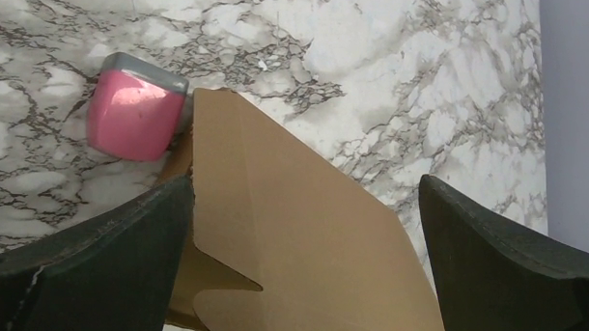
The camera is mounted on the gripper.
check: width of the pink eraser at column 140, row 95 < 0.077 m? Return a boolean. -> True
